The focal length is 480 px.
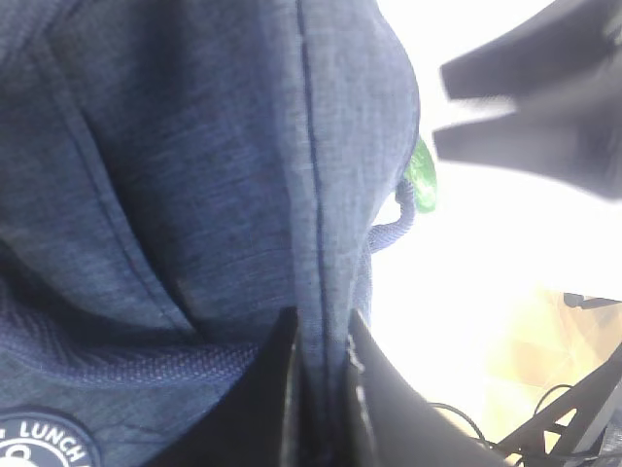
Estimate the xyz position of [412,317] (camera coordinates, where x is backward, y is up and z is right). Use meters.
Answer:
(-0.380, -0.079, 0.080)

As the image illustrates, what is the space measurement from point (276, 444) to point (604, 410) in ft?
1.98

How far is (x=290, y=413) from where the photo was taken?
0.07 metres

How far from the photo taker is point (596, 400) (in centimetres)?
54.5

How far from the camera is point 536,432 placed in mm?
583

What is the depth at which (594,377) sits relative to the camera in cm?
56.1

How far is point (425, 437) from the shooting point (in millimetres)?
67

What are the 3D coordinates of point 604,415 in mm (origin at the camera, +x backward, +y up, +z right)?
(-537, -221, 327)

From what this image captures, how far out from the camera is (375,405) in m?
0.08

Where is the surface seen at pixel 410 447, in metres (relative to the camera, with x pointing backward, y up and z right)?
(-0.064, -0.031, 0.013)

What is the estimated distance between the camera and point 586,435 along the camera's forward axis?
0.54 meters

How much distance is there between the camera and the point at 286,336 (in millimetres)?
100

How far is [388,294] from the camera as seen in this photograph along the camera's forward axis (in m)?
0.37
